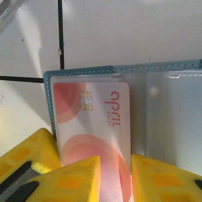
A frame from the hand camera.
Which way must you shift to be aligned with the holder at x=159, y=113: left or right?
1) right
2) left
1)
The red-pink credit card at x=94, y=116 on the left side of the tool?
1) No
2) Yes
2)
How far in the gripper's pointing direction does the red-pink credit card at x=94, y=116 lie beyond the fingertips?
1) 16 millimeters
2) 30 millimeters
1)
